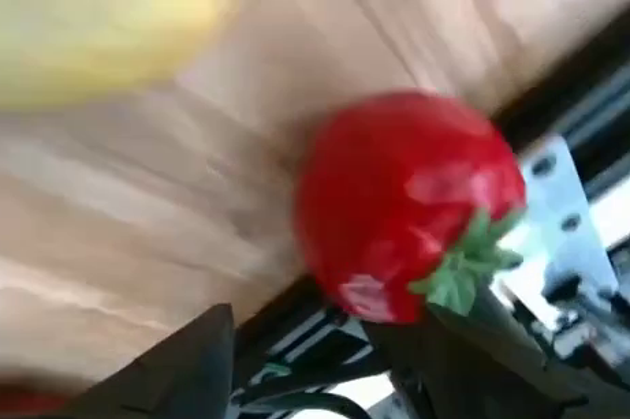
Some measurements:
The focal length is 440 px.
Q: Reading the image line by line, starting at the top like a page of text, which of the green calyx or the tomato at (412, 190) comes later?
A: the green calyx
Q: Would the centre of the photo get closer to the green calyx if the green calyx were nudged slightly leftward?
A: yes
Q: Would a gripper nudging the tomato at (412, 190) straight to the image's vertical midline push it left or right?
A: left
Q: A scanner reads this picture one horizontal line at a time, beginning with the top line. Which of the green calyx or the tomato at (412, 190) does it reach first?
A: the tomato
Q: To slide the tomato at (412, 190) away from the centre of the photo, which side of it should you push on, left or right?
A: left
